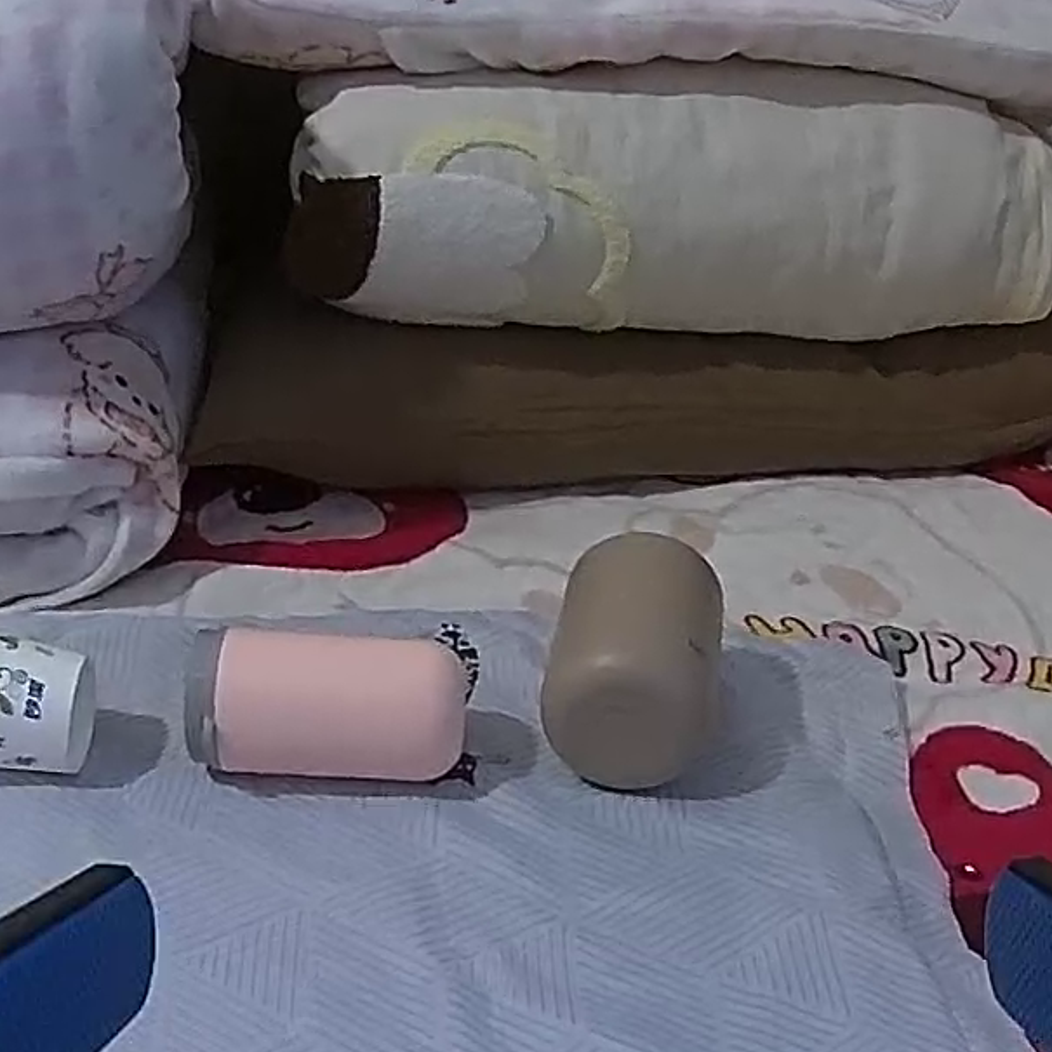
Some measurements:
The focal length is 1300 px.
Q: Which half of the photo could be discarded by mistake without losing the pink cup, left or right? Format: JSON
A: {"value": "right"}
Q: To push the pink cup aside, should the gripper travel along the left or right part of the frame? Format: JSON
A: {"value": "left"}
